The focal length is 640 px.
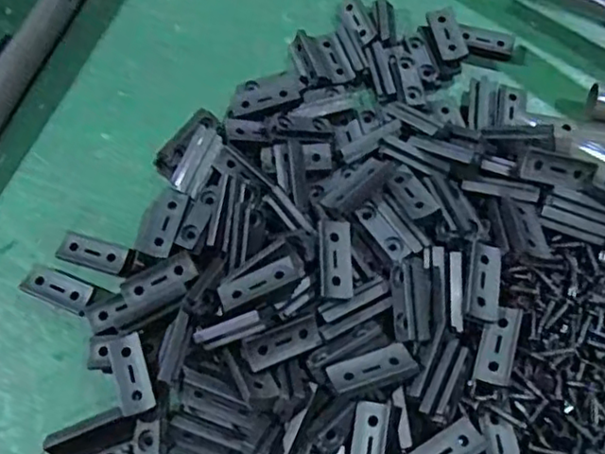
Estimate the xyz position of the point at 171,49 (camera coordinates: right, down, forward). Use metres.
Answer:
(-0.076, -0.103, 0.370)

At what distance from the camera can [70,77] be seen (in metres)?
0.365

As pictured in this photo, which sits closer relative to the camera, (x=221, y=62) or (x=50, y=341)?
(x=50, y=341)

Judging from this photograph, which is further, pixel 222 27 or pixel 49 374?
pixel 222 27

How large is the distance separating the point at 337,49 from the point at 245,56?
0.178 feet

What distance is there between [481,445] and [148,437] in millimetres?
136

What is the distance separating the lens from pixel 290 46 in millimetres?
365

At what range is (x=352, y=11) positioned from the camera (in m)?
0.369

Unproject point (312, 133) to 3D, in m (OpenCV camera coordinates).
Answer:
(0.005, -0.047, 0.322)

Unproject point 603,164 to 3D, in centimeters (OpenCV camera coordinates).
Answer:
(13.9, -2.9, 29.6)

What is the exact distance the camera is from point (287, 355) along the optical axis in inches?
10.63

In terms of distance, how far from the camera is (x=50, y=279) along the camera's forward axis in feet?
0.991

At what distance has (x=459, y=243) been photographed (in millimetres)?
286

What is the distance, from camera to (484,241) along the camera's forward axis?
287 mm

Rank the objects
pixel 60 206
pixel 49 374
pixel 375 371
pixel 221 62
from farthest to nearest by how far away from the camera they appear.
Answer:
pixel 221 62 → pixel 60 206 → pixel 49 374 → pixel 375 371

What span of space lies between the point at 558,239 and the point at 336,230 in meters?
0.104

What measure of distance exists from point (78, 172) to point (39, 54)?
0.267ft

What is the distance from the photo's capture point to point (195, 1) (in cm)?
38.7

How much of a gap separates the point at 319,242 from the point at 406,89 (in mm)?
108

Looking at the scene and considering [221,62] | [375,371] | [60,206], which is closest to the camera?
[375,371]

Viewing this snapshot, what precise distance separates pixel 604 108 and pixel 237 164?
18.3 cm

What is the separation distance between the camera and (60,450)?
0.263 m

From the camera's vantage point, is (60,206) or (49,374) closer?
(49,374)
